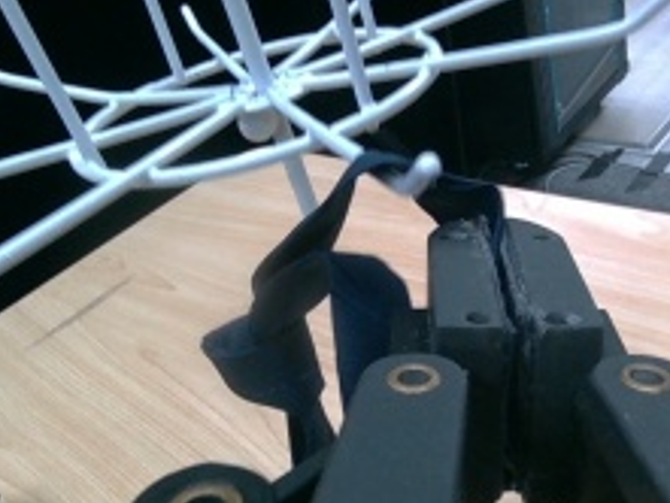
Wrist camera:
### Tell which is farther away: point [623, 380] or point [62, 110].
point [62, 110]

### Not the pixel distance, the real one: how far is point [623, 380] from point [83, 483]? [centimetres] Digits only.
36.4

### What's the camera depth reading for point [513, 95]? [centimetres] Digits only.
147.3

### i need the depth for point [186, 392]
[centimetres] Digits only.
40.8

### Given point [647, 459] and point [462, 86], return the one closer to the camera.
point [647, 459]

